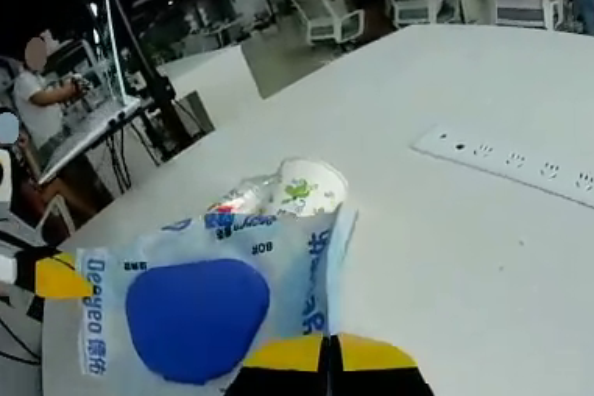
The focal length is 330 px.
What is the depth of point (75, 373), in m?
0.25
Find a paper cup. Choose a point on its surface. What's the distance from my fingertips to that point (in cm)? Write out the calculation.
Where the fingertips would meet: pixel (348, 320), depth ≈ 12.8 cm
Paper cup: pixel (311, 187), depth ≈ 29.6 cm
Forward = object depth − fingertip depth = 29.6 − 12.8 = 16.8 cm
Right of the fingertips ≈ -2.0 cm
Down from the fingertips ≈ -5.4 cm
Straight-line distance = √(forward² + right² + down²) = √(16.8² + (-2.0)² + (-5.4)²) = 17.8 cm
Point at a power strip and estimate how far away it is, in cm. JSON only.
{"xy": [549, 173], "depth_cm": 27.6}
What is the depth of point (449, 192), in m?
0.31
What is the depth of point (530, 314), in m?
0.18
